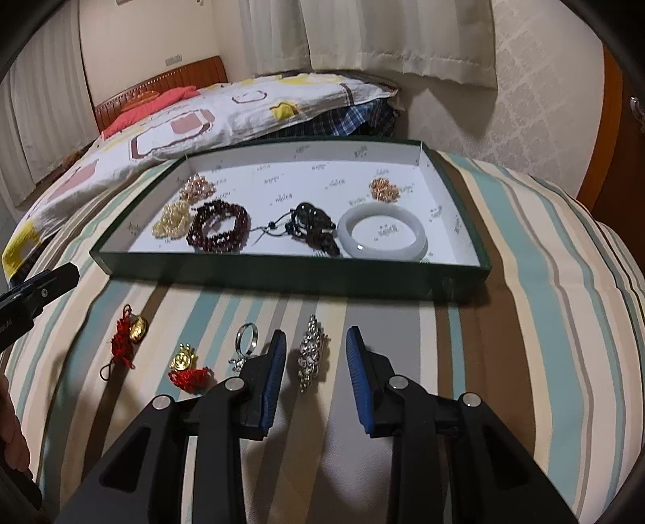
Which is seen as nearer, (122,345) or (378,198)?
(122,345)

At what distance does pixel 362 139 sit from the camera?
0.862 ft

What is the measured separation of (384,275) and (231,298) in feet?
0.333

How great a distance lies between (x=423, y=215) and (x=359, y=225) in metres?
0.064

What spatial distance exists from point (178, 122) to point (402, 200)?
712 millimetres

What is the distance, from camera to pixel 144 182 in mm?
350

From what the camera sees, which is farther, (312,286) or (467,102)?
(467,102)

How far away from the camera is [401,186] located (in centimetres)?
23.8

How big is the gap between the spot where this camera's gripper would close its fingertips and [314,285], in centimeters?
3.7

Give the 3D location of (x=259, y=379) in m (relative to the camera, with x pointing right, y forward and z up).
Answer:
(-0.019, 0.080, -0.036)

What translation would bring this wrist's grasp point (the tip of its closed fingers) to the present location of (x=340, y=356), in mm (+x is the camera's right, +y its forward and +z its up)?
(13, 1, -7)

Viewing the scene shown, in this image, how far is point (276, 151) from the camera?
288 millimetres

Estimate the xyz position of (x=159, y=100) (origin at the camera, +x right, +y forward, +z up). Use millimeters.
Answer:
(-1285, 1342, 1463)

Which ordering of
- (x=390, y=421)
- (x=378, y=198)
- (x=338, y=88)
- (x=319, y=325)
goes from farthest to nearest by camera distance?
1. (x=338, y=88)
2. (x=378, y=198)
3. (x=319, y=325)
4. (x=390, y=421)

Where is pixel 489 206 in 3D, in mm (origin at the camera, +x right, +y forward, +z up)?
(186, 206, 74)

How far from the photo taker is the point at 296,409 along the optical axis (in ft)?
0.371

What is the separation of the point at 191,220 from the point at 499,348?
0.289 metres

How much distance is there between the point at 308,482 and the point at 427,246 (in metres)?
0.175

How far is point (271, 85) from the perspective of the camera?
0.715 metres

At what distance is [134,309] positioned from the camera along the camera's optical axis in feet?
0.534

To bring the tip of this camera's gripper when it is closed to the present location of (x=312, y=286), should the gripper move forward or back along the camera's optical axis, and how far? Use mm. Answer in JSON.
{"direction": "forward", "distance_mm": 21}

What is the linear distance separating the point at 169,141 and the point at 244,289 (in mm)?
604

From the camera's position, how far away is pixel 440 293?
0.452 ft

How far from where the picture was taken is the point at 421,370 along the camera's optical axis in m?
0.119

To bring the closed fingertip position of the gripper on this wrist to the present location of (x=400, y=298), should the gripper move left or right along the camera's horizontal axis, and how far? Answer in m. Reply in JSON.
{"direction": "right", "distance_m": 0.052}

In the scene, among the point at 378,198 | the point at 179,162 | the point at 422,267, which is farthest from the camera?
the point at 179,162

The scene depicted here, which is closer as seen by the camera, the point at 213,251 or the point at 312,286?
the point at 312,286
